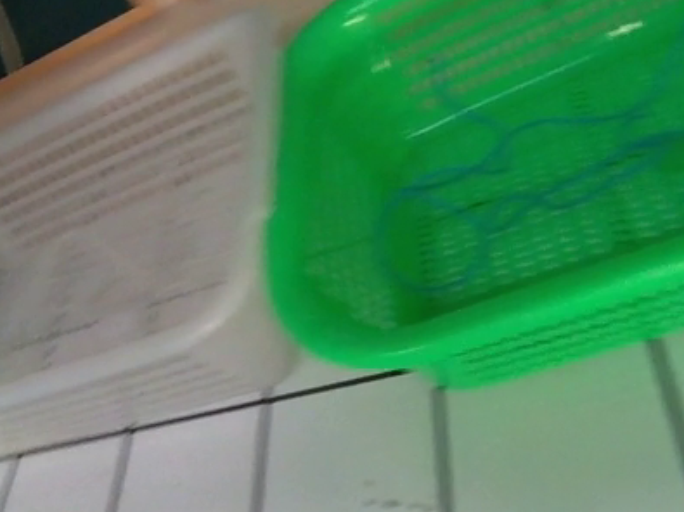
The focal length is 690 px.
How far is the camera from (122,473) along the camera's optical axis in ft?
1.295

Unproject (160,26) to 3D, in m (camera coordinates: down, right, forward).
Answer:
(-0.177, -0.142, 0.541)

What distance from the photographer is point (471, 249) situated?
0.379 m

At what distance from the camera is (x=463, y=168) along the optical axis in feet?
1.371

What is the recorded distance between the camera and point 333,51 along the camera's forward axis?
1.356 ft

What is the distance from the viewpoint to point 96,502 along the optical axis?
38.8 cm

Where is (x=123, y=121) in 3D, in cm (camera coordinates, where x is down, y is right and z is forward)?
(-9.7, -16.0, 50.1)

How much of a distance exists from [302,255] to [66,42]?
1.187 feet

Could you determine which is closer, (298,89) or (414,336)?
(414,336)

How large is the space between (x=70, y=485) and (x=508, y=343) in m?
0.290

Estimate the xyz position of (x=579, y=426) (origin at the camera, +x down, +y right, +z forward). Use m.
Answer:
(0.074, 0.103, 0.297)

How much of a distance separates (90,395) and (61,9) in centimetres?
33.5

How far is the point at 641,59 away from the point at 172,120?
30.6 cm

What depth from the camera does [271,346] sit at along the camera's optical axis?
35.5cm

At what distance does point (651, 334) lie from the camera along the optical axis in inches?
11.85

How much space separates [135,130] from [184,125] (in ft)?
0.123

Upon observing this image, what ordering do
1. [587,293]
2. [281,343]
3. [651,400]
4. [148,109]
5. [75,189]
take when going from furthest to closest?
[75,189] > [148,109] > [281,343] > [651,400] > [587,293]

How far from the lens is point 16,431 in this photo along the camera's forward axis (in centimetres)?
38.3

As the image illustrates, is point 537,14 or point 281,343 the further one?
point 537,14

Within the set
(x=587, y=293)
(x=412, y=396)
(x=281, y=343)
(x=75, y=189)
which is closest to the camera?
(x=587, y=293)

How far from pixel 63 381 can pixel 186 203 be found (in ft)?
0.809

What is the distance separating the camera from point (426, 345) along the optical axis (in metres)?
0.239

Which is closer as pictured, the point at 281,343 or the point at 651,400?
the point at 651,400
